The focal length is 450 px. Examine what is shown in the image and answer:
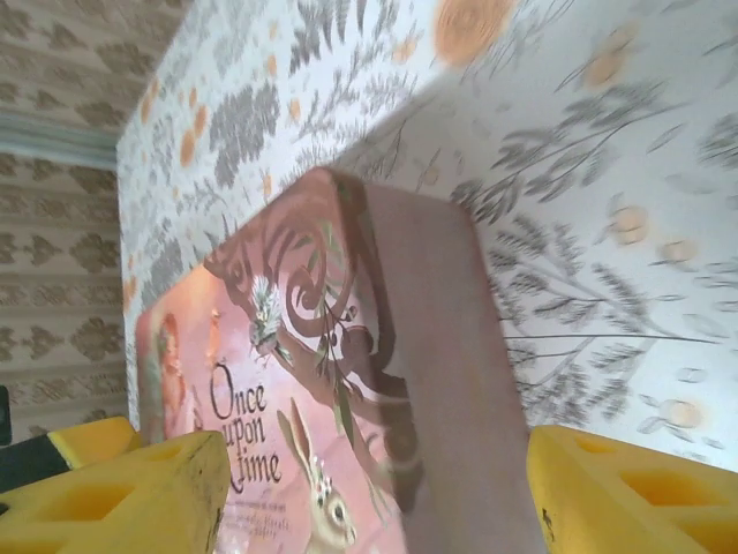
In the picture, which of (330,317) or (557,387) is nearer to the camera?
(330,317)

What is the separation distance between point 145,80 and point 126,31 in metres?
0.09

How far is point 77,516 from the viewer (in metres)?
0.07

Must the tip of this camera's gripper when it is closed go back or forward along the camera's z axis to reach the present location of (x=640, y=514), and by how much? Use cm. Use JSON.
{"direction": "back", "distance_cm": 3.4}

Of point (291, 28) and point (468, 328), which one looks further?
point (291, 28)

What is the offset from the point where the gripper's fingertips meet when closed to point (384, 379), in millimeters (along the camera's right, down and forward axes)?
(3, -4, 46)

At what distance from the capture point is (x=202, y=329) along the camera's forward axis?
0.769ft

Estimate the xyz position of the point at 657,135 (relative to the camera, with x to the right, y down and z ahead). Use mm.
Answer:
(101, -50, 158)

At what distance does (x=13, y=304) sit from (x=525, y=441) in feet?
2.43

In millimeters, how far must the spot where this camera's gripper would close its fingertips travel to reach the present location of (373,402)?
44

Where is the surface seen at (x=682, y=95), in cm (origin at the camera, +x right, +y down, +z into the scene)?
(10.6, -6.2, 15.3)

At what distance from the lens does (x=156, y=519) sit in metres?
0.07

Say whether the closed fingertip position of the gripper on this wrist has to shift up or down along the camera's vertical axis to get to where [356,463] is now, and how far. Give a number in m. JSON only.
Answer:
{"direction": "down", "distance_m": 0.023}

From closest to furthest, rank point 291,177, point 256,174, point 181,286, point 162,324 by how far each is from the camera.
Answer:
point 181,286, point 162,324, point 291,177, point 256,174

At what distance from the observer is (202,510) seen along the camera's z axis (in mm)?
82

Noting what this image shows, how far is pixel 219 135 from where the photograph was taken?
428mm

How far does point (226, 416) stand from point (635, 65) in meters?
0.23

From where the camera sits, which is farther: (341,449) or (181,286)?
(181,286)

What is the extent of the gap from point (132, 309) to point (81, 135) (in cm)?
33.2

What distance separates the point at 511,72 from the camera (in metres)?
0.20

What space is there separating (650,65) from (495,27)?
0.248 ft

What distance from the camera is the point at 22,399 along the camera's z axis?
2.034 feet

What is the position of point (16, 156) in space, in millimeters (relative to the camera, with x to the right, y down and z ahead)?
(-555, -188, 695)

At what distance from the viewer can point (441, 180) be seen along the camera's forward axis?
0.23 m

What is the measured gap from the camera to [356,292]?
14.4cm

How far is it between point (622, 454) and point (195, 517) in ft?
0.24

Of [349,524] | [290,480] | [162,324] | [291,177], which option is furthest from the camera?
[291,177]
